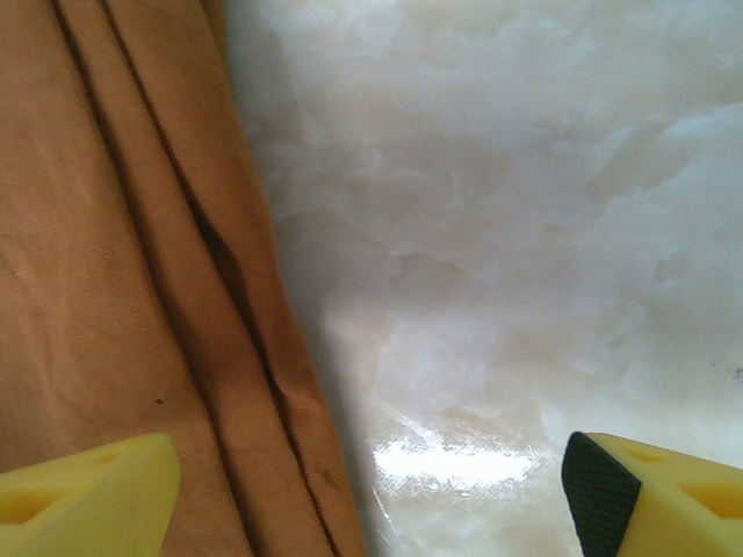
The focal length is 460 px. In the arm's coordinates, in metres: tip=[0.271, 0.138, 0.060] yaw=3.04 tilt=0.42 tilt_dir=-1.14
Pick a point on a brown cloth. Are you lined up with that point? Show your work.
Brown cloth: pixel (148, 319)
Going straight down, the gripper lands at: (410, 381)
Offset right in the image ≈ -0.077 m
Offset up in the image ≈ 0.020 m
Image right, in the arm's axes = (cos(yaw), sin(yaw)) = (cos(3.04), sin(3.04)) = (-0.995, 0.101)
Image up, in the arm's axes = (-sin(yaw), cos(yaw)) = (-0.101, -0.995)
Move = offset right × image right + offset up × image up = -0.077 × (-0.995, 0.101) + 0.020 × (-0.101, -0.995) = (0.075, -0.028) m
Target = tip + move = (0.271, 0.138) + (0.075, -0.028) = (0.346, 0.110) m
Distance to move = √(0.075² + (-0.028)²) = 0.080 m
Lined up (within 0.02 m)? 0.080 ≥ 0.02, so no
